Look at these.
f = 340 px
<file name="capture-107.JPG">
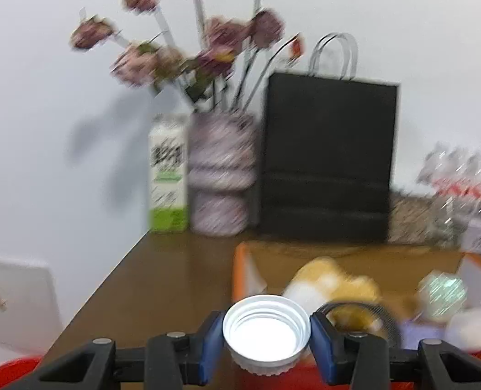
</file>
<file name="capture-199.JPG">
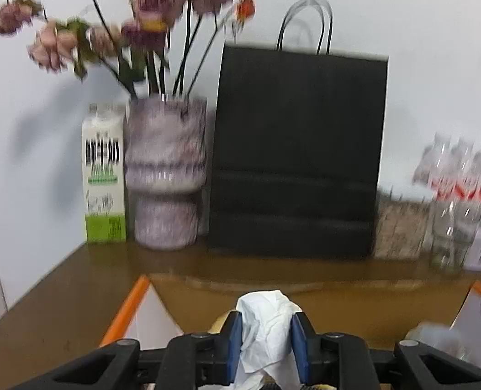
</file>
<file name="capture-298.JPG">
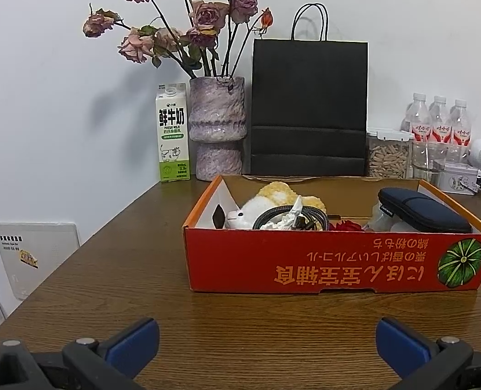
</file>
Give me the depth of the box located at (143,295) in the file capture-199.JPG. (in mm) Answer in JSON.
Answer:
{"estimate_mm": 260}
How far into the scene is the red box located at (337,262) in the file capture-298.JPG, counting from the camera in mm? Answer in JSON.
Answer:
{"estimate_mm": 311}
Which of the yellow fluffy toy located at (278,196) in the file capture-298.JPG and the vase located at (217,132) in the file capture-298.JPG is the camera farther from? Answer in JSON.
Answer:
{"estimate": "vase"}
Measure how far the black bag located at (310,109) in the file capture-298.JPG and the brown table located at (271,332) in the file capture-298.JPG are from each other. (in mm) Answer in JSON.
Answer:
{"estimate_mm": 552}
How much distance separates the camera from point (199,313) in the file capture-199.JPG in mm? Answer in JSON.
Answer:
{"estimate_mm": 292}
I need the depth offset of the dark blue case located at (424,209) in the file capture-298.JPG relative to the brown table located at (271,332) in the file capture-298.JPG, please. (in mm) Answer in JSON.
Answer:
{"estimate_mm": 73}
